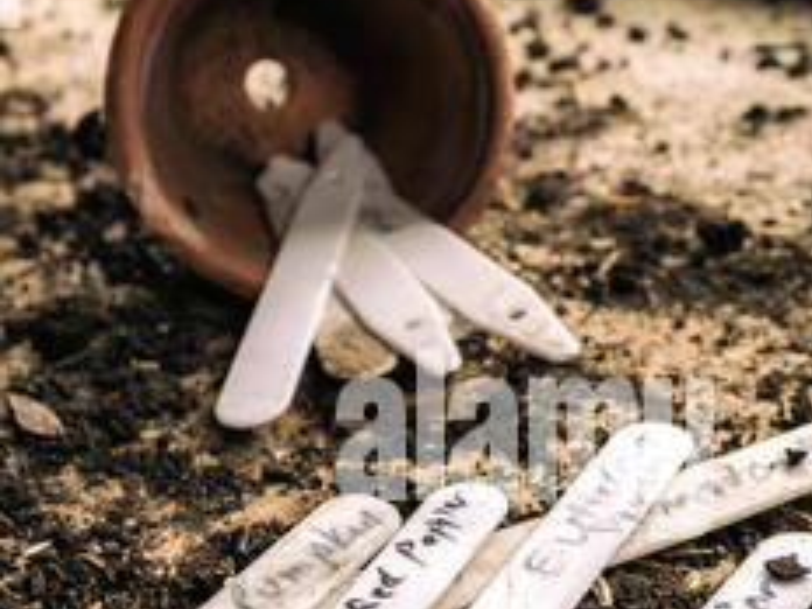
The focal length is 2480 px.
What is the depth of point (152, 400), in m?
0.49
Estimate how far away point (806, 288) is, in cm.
52.1
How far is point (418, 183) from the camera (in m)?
0.52
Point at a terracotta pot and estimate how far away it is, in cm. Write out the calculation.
Location: (302, 64)
Edges: (106, 127), (491, 12)
Span in pixels = √((491 - 106)² + (127 - 12)²) = 402 px
Physical span ≈ 8.3 cm
Depth = focal length × physical span / span in pixels = 2480 × 8.3 / 402 = 51.2 cm
